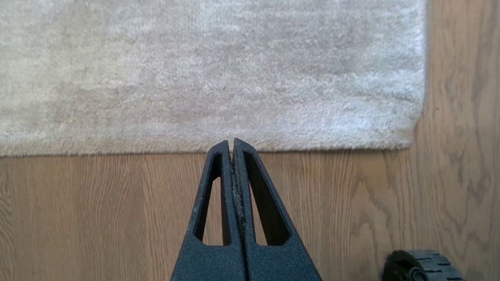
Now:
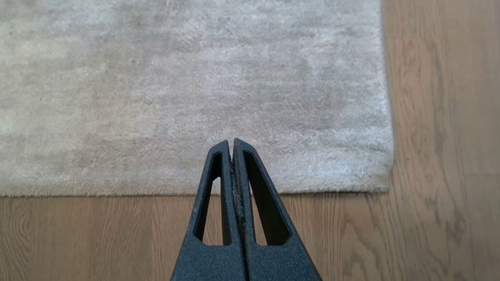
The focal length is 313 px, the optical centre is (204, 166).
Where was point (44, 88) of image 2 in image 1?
[1, 24]
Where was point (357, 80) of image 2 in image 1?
[390, 9]
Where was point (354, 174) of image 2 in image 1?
[374, 128]
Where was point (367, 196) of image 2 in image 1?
[385, 152]
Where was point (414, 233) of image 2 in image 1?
[432, 192]
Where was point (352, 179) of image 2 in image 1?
[372, 135]
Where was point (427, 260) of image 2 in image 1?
[442, 220]
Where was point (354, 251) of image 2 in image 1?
[364, 212]
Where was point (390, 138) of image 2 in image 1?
[421, 85]
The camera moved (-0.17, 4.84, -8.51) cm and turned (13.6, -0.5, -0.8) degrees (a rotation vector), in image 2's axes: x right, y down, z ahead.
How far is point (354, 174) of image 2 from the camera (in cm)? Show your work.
Match in image 1: (374, 128)
Lens distortion: small
Without the rotation = (374, 128) rotated by (-13.6, 0.5, 0.8) degrees = (378, 205)
Disparity in y = 205 − 174 = 31 px
Pixels from centre = 205 − 166 = 39 px
Depth = (focal length × move down − pixels from centre × move ahead) ÷ disparity = (313 × 4.84 − 39 × (-8.51)) ÷ 31 = (1514.92 − (-331.89)) ÷ 31 = 1846.81 ÷ 31 = 59.6 cm
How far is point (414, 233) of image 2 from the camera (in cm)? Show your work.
Match in image 1: (432, 192)
Lens distortion: small
Without the rotation = (432, 192) rotated by (-13.6, 0.5, 0.8) degrees = (447, 274)
Disparity in y = 274 − 233 = 41 px
Pixels from centre = 274 − 166 = 108 px
Depth = (focal length × move down − pixels from centre × move ahead) ÷ disparity = (313 × 4.84 − 108 × (-8.51)) ÷ 41 = (1514.92 − (-919.08)) ÷ 41 = 2434 ÷ 41 = 59.4 cm
